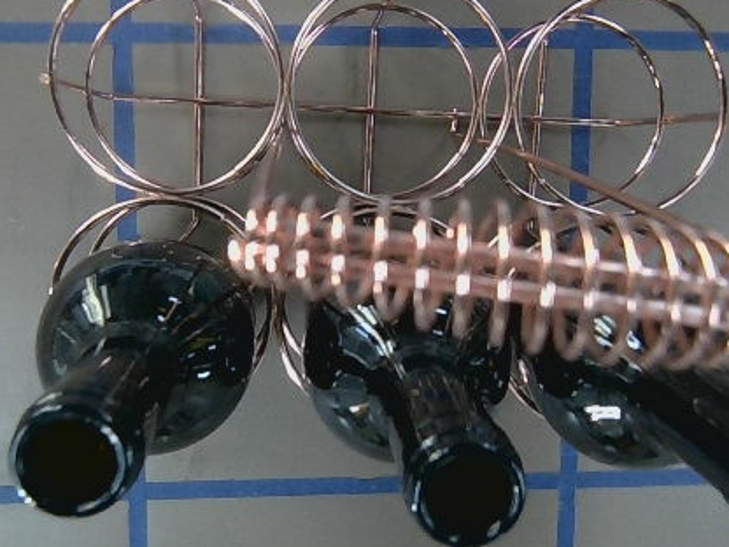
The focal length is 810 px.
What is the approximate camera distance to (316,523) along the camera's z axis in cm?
44.2

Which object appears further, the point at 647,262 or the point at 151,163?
the point at 151,163

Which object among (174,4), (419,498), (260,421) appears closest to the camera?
(419,498)

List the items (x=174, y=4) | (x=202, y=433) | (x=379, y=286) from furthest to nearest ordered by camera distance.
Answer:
(x=174, y=4)
(x=202, y=433)
(x=379, y=286)

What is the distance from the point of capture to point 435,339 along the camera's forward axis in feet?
0.837

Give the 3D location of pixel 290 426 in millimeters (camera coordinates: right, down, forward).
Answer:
(-40, 83, 435)

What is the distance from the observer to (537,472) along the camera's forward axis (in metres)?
0.450

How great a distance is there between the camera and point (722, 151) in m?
0.437

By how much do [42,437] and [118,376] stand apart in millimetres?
23

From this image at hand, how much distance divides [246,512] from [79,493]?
27.8 centimetres

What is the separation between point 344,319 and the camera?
271mm

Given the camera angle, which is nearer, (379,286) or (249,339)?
(379,286)

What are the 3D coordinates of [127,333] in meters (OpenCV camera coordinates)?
(-0.064, 0.016, 0.216)

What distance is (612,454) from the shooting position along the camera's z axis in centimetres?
28.1

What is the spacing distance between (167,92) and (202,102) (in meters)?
0.019

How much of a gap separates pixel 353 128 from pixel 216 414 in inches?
7.89

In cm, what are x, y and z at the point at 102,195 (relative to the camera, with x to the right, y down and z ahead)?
(-13.3, -4.0, 41.3)

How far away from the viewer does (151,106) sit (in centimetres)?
40.9

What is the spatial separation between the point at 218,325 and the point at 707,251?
6.80 inches

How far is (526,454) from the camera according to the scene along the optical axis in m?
0.448

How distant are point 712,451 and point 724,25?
0.297m

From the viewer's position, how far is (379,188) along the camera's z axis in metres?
0.423

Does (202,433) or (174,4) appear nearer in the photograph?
(202,433)
